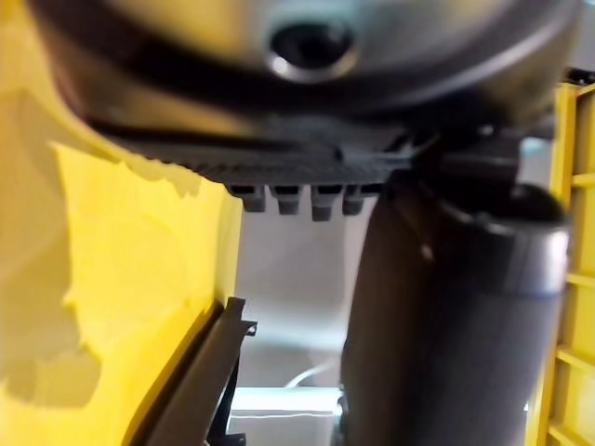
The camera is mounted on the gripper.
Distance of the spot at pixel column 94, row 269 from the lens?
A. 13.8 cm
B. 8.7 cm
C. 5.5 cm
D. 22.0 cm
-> B.
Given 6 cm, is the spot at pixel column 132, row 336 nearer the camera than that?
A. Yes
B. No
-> B.
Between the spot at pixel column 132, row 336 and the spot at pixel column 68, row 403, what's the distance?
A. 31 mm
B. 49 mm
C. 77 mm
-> A.
